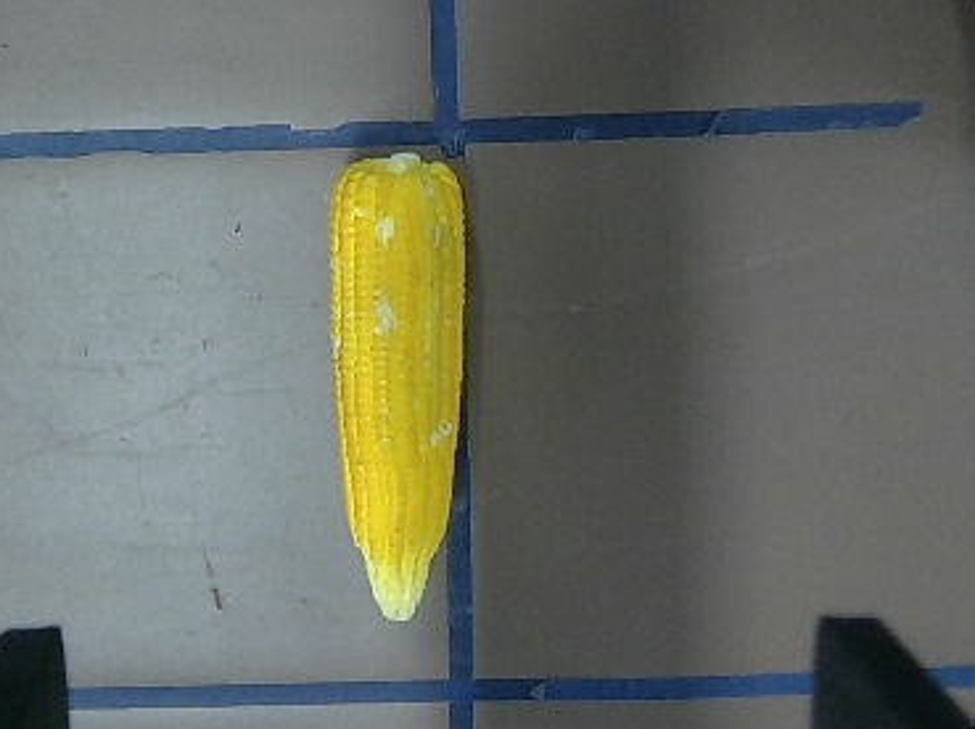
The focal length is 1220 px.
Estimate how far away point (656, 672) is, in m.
0.515
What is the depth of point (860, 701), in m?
0.132
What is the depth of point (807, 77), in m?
0.474
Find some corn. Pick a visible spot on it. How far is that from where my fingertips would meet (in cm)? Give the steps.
Where the fingertips would meet: at (429, 651), depth ≈ 16.0 cm
Corn: at (395, 223), depth ≈ 43.5 cm
Forward = object depth − fingertip depth = 43.5 − 16.0 = 27.5 cm
Right of the fingertips ≈ 0.8 cm
Down from the fingertips ≈ -5.2 cm
Total distance = √(forward² + right² + down²) = √(27.5² + 0.8² + (-5.2)²) = 28.0 cm
